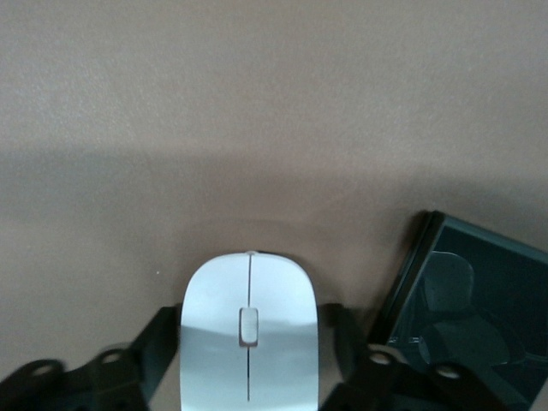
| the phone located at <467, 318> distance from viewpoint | 5.5 inches |
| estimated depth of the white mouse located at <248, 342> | 5.1 inches |
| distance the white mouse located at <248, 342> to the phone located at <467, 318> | 3.7 inches |
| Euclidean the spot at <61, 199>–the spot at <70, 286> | 1.6 inches |
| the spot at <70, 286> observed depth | 5.9 inches |
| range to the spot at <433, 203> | 5.6 inches |
